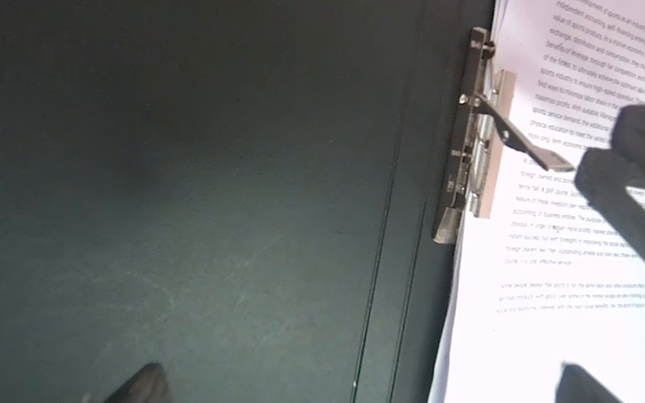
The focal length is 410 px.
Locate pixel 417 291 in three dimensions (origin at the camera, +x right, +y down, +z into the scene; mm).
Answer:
(48, 41, 203)

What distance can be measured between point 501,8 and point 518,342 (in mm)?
172

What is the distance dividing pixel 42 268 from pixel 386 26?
0.152 m

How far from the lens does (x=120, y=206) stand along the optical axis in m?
0.152

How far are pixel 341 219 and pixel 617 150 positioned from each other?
10.8cm

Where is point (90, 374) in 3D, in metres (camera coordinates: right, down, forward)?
(-0.083, 0.058, 0.164)

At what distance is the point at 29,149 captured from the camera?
0.456 ft

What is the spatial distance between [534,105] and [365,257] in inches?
4.47

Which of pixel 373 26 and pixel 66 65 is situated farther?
pixel 373 26

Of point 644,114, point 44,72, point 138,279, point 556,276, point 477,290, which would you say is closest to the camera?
point 644,114

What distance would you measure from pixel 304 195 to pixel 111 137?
0.073 meters

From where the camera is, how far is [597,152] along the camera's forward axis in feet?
0.409

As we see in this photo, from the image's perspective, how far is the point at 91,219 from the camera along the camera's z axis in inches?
5.91

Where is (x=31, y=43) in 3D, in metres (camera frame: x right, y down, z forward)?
(-0.090, -0.047, 0.132)

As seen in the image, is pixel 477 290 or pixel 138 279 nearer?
pixel 138 279

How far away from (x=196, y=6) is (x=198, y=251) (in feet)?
0.279

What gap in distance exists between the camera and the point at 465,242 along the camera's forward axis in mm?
200

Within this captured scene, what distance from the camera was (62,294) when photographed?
154 millimetres

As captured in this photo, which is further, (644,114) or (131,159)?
(131,159)

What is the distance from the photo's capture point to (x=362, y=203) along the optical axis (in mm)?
183

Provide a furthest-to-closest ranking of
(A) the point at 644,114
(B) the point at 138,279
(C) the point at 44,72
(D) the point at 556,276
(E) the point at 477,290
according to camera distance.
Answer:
(D) the point at 556,276, (E) the point at 477,290, (B) the point at 138,279, (C) the point at 44,72, (A) the point at 644,114

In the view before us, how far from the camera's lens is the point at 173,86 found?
0.483 ft

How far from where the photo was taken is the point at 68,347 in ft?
0.521
